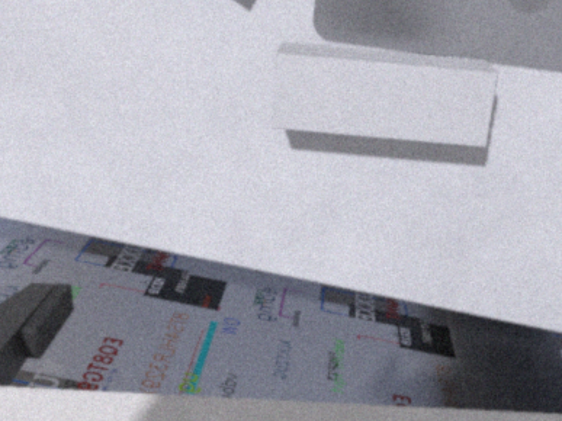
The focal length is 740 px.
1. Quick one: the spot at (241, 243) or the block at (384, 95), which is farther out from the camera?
the spot at (241, 243)
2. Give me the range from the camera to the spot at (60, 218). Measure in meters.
roughly 0.421 meters
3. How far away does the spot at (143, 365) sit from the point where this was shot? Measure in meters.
roughly 0.611 meters
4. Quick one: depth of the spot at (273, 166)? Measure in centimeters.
roughly 39.8 centimeters
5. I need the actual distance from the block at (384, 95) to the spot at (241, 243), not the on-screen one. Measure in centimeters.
roughly 12.5 centimeters
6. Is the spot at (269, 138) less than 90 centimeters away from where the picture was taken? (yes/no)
yes
